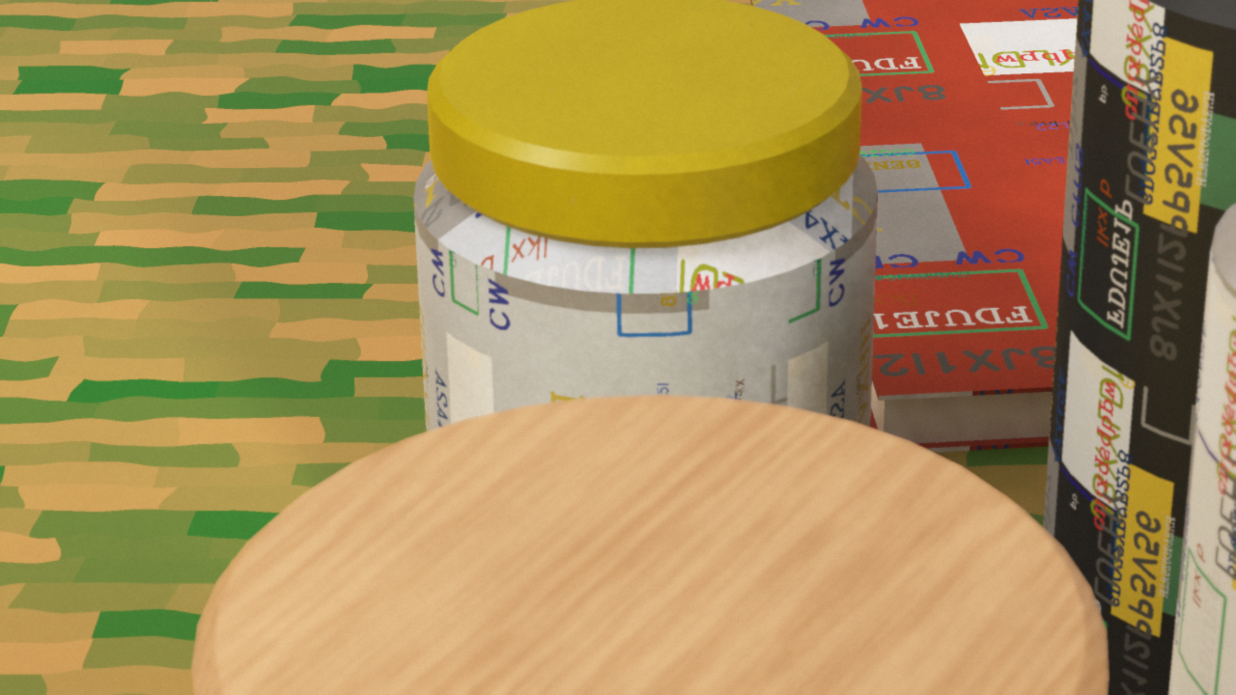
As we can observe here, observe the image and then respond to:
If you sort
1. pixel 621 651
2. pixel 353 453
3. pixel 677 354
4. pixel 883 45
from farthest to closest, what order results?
pixel 883 45
pixel 353 453
pixel 677 354
pixel 621 651

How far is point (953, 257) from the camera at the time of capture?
1.902ft

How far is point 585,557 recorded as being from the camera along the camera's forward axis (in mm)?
248

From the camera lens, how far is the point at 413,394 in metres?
0.560

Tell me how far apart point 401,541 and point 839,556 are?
0.126 ft

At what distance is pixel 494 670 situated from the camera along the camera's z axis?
0.233m

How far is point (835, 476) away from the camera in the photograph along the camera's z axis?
0.850ft

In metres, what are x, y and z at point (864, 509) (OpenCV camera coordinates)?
(0.022, 0.014, 0.254)

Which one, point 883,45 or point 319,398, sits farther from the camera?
point 883,45

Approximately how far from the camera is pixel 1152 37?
388mm

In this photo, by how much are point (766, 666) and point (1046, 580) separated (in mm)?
27

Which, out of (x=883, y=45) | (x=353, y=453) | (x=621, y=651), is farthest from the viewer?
(x=883, y=45)

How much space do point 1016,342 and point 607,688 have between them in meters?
0.328

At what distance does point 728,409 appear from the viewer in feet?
0.886

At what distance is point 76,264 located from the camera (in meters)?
0.612

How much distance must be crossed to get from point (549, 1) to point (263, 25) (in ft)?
0.243

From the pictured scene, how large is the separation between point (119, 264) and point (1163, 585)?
271 millimetres

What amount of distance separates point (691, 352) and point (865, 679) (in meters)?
0.198

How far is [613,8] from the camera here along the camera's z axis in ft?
1.534

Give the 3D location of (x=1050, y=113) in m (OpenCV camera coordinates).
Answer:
(0.097, -0.053, 0.642)

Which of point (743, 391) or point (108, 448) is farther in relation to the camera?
point (108, 448)

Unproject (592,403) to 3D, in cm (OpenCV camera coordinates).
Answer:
(-0.2, 0.5, 27.2)

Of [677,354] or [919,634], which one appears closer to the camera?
[919,634]
